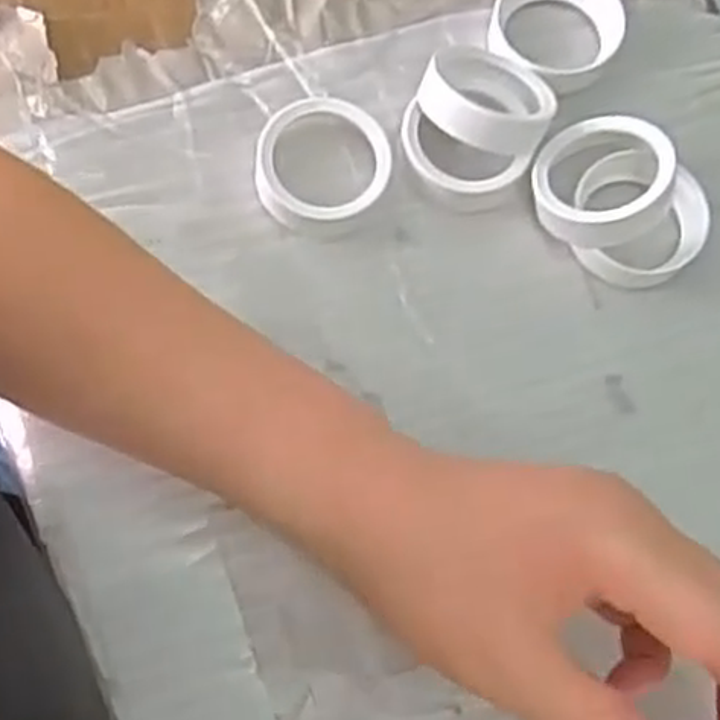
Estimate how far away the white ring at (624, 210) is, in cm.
40.2
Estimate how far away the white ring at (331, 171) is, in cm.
41.1
